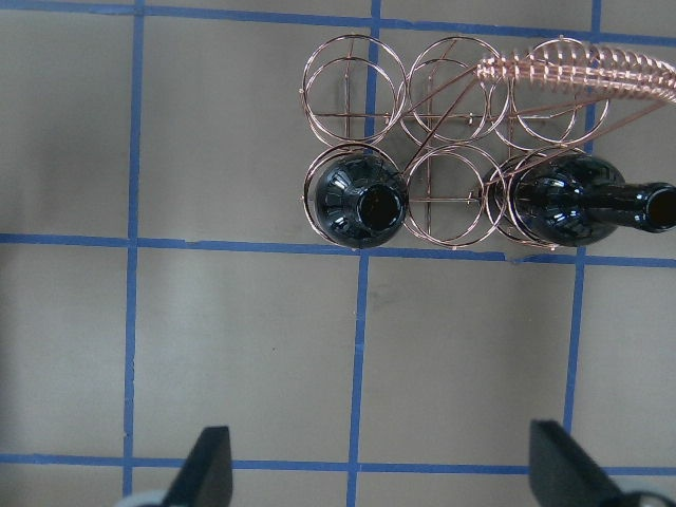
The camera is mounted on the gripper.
From the camera, how far is pixel (523,35)? Answer: 517 mm.
Is the separation between pixel (425,341) and the camera under 230 mm? (yes/no) Answer: No.
Check whether the distance from the camera to pixel (540,78) is below 400 mm. (yes/no) Answer: Yes.
the depth at pixel (511,280)? Answer: 533 mm.
I'd like the distance from the camera to pixel (64,425). Answer: 523 mm.
distance from camera to pixel (388,270)? Answer: 526 mm.
Depth estimate for pixel (554,112), please. Answer: 523 mm.
